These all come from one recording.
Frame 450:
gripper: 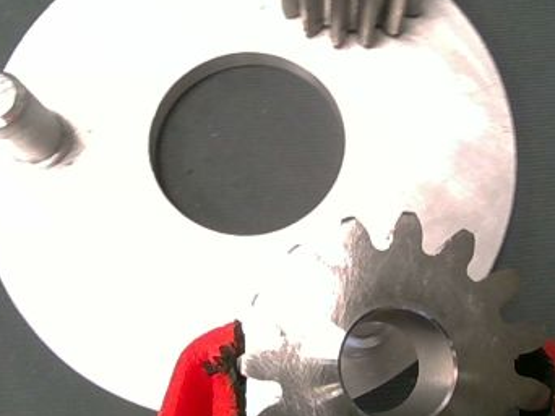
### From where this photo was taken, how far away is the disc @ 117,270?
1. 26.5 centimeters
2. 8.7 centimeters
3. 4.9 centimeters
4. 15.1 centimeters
4. 15.1 centimeters

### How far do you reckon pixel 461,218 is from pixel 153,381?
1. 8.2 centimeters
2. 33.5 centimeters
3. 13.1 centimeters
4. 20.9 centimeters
1. 8.2 centimeters

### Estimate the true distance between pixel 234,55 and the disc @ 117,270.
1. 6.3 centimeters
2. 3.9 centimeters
1. 6.3 centimeters

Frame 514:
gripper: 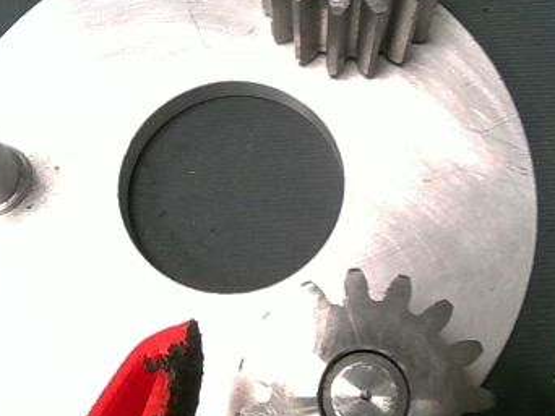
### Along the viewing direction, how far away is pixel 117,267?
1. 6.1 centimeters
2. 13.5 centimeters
2. 13.5 centimeters

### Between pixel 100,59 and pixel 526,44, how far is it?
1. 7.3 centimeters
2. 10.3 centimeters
2. 10.3 centimeters

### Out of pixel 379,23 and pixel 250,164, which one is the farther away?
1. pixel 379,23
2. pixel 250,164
2. pixel 250,164

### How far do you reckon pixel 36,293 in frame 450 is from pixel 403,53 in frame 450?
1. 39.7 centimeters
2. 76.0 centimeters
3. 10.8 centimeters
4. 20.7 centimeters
3. 10.8 centimeters

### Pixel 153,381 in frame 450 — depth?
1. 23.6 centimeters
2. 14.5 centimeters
2. 14.5 centimeters

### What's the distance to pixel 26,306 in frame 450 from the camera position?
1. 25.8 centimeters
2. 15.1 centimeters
2. 15.1 centimeters

